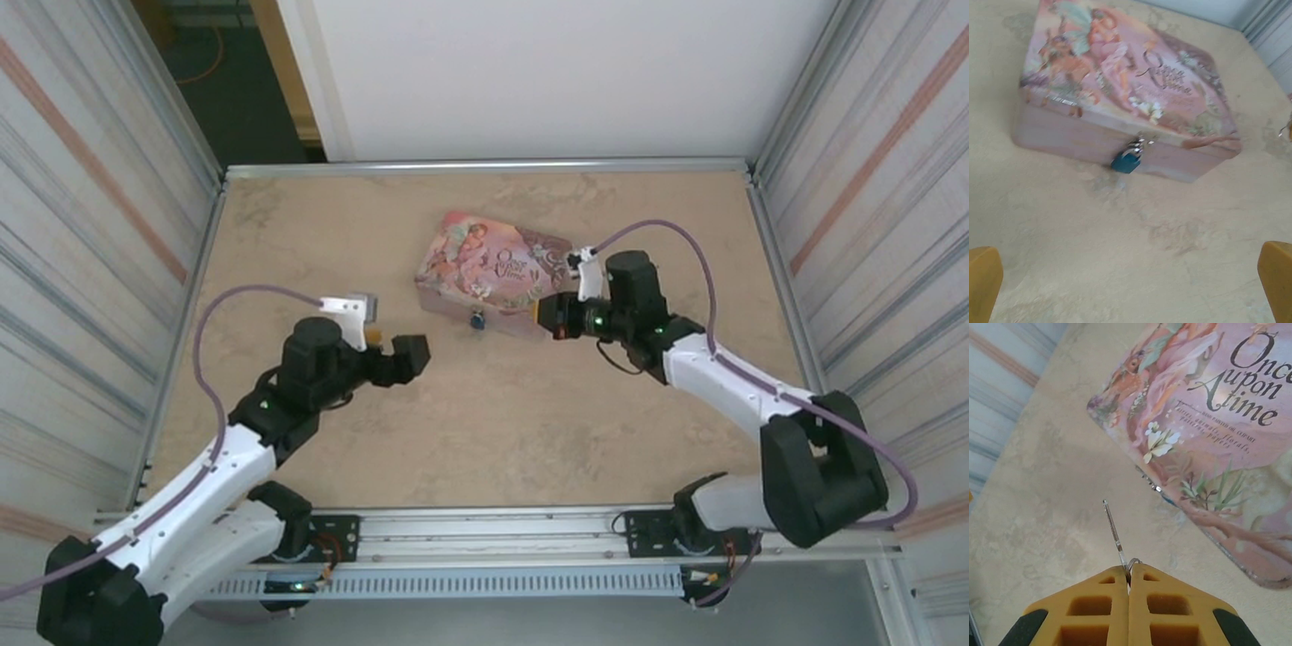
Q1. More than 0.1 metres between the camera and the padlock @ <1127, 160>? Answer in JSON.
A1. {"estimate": true}

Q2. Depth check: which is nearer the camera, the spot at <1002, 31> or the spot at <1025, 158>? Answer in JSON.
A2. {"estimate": "spot at <1025, 158>"}

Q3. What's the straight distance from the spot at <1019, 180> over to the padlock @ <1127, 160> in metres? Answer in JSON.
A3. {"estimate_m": 0.109}

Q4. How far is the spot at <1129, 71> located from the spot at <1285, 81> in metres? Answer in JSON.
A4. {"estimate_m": 0.651}

